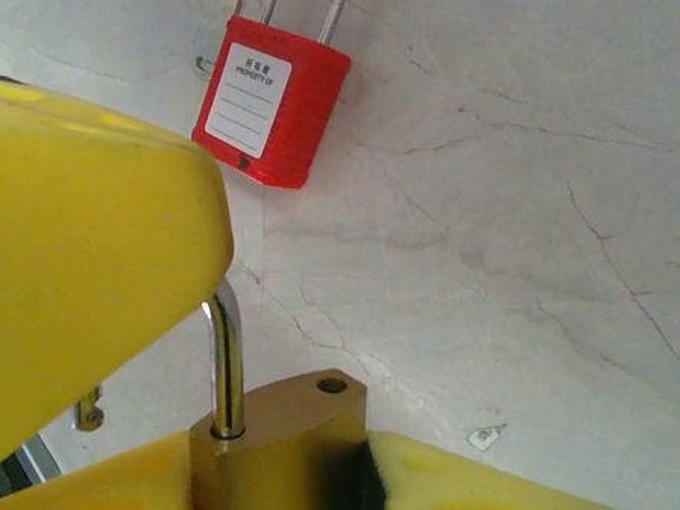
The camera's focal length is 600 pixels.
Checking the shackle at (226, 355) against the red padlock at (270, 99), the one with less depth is the shackle.
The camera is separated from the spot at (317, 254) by 19.4 centimeters.
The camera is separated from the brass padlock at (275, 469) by 7.9 centimeters.
